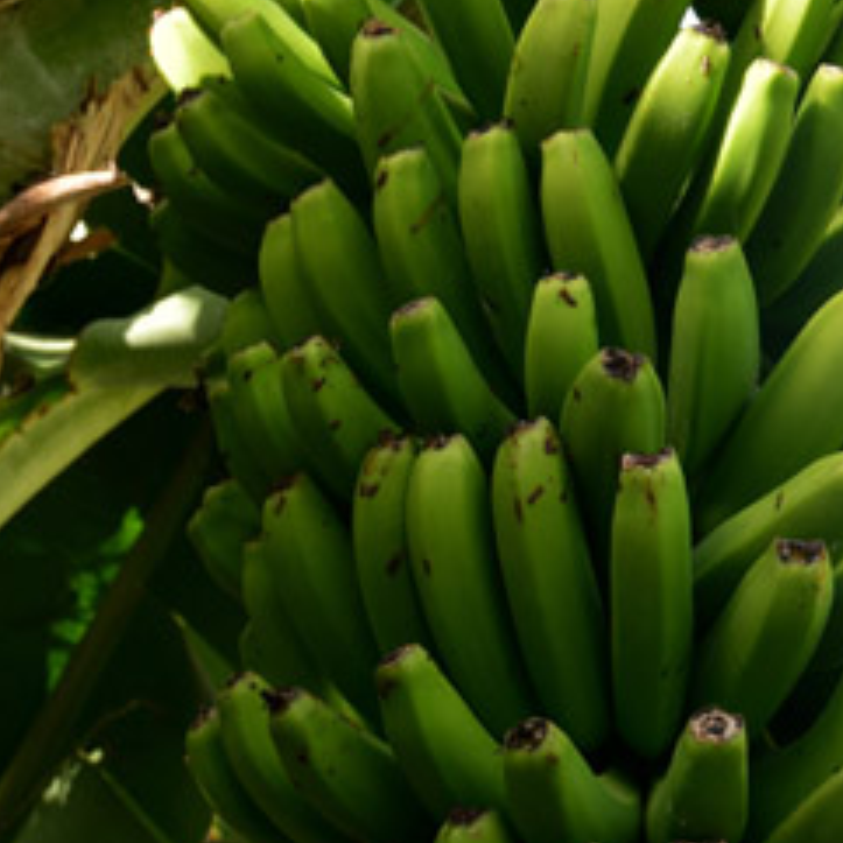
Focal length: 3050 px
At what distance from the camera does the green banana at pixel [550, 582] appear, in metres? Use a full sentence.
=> The z-distance from the camera to the green banana at pixel [550, 582] is 1.287 metres.
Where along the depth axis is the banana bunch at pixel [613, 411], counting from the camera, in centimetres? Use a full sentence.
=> Measured from the camera, the banana bunch at pixel [613, 411] is 129.5 centimetres away.
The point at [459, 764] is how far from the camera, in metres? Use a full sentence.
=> The distance from the camera to the point at [459, 764] is 1.262 metres.
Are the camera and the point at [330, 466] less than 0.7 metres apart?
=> No.
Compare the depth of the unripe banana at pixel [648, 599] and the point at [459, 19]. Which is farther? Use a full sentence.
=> From the camera's viewpoint, the farther of the unripe banana at pixel [648, 599] and the point at [459, 19] is the point at [459, 19].
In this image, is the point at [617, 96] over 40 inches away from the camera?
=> Yes.
